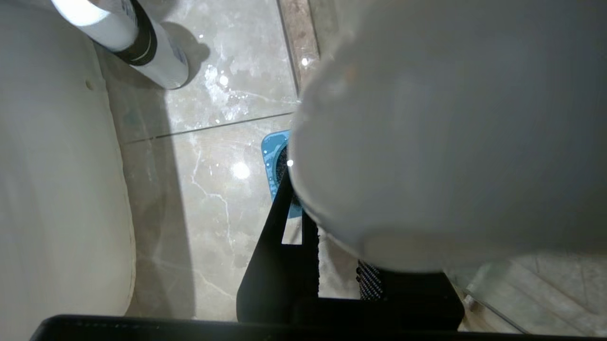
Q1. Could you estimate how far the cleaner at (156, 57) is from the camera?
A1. I'd say 38.6 cm.

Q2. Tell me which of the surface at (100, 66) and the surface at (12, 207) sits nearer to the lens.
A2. The surface at (12, 207) is the nearer one.

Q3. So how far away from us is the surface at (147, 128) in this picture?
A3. It's about 49.4 cm away.

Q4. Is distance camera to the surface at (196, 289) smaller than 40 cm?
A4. No

